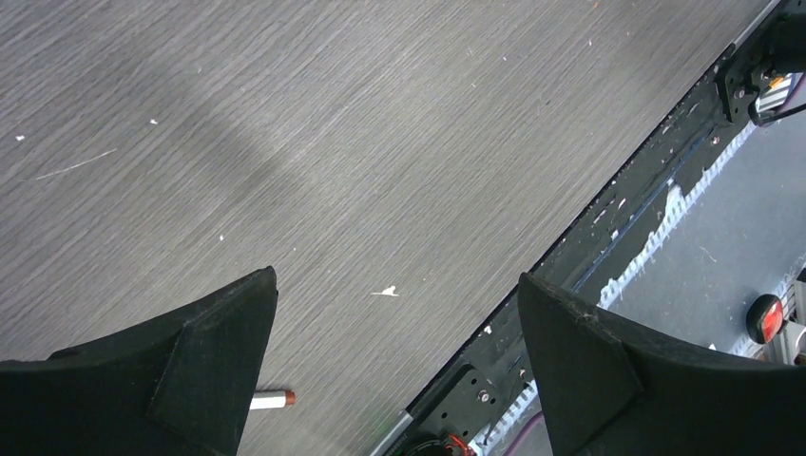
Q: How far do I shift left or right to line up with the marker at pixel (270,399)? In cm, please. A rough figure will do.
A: Left by 9 cm
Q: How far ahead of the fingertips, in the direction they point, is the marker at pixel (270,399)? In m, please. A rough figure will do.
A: 0.01 m
